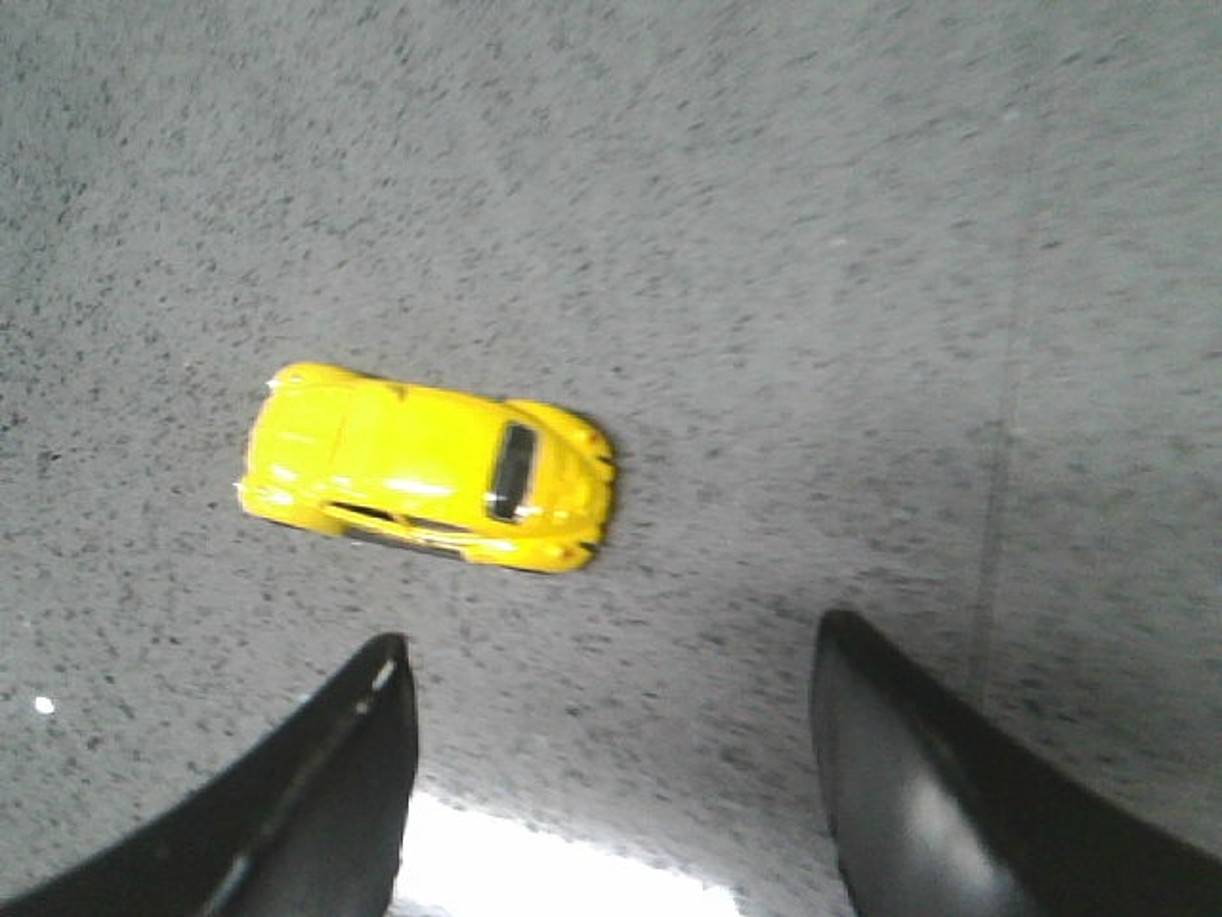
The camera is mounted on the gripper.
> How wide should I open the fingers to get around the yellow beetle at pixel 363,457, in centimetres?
4
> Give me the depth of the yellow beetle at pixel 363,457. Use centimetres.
25
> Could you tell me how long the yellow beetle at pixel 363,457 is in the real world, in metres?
0.10
